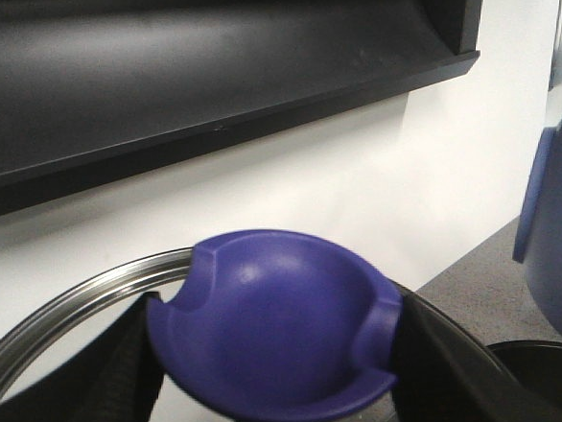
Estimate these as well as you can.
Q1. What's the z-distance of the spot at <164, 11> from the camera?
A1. It's roughly 29.2 centimeters from the lens.

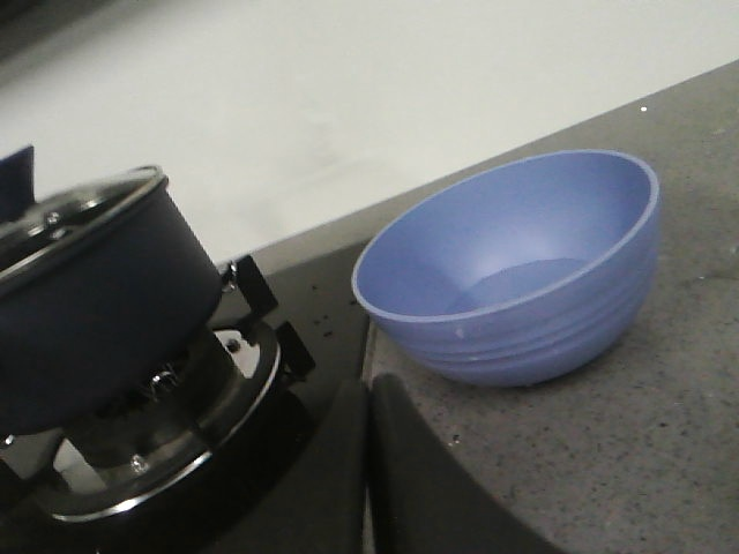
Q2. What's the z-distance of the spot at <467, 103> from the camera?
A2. It's roughly 56.1 centimeters from the lens.

